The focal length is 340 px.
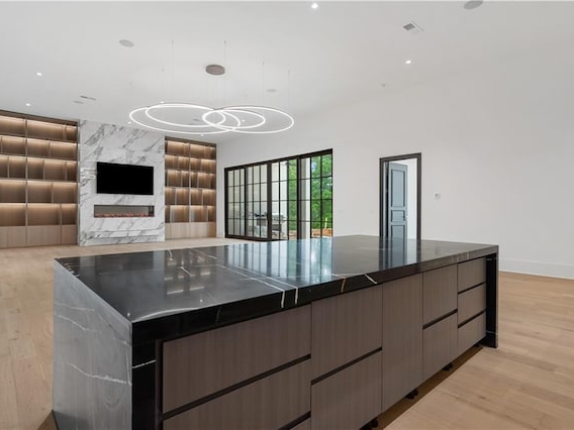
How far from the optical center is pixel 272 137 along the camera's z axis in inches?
385

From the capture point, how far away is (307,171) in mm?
8865

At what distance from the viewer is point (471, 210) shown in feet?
19.1

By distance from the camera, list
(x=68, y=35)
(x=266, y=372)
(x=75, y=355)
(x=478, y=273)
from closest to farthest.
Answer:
(x=266, y=372), (x=75, y=355), (x=478, y=273), (x=68, y=35)

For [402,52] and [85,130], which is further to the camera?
[85,130]

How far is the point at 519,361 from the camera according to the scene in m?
2.26

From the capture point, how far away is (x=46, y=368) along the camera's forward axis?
6.99 ft

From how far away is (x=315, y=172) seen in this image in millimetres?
8638

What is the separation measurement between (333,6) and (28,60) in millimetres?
4830

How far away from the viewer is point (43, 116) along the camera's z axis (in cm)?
868

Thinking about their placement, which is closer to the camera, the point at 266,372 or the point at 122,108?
the point at 266,372

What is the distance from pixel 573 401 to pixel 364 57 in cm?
487

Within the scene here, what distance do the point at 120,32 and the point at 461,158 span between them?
5573 mm

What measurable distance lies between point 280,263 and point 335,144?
6.75 meters

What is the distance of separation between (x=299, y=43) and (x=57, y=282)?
4412mm

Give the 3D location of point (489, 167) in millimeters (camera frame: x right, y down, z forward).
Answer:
(3296, -780, 5583)

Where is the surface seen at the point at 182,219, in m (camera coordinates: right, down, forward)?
(-3.47, 0.15, 11.43)

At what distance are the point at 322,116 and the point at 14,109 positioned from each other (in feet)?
23.9

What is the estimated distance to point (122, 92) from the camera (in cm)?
688

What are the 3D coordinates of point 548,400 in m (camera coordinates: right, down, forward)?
(1.38, 0.98, 1.81)

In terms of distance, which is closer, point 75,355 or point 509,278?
point 75,355

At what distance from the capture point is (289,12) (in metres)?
4.13

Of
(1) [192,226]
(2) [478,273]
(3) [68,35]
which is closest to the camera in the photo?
(2) [478,273]
